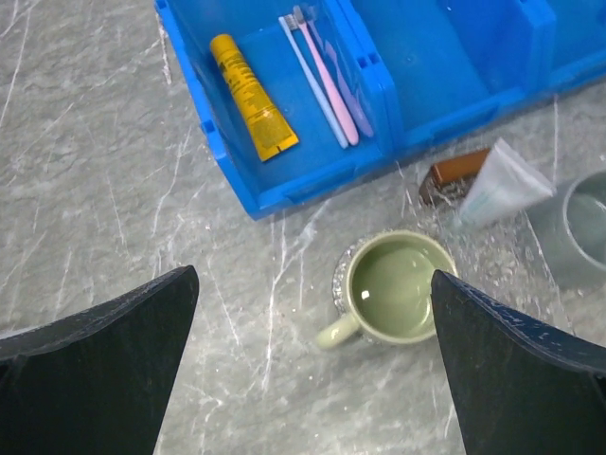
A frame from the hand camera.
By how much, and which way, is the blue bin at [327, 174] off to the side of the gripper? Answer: right by 0.2 centimetres
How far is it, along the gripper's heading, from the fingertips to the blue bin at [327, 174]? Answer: roughly 20.7 centimetres
